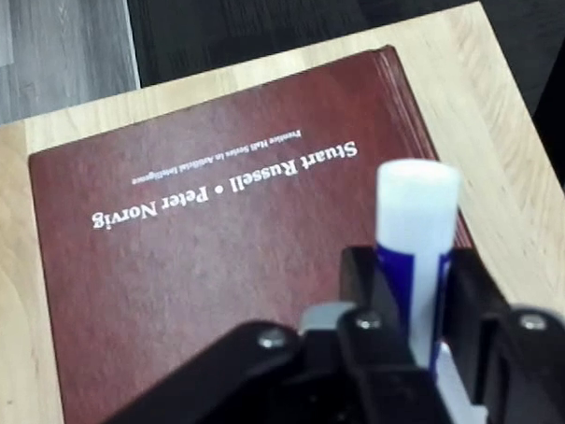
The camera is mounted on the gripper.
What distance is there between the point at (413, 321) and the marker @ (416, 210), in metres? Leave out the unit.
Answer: 0.028
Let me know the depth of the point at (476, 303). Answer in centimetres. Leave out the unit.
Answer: 14.3
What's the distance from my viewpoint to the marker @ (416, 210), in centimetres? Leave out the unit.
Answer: 15.8
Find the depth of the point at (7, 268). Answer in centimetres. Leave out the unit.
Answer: 37.0
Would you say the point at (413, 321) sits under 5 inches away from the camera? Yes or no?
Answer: No
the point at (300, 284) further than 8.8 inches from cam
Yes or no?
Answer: Yes
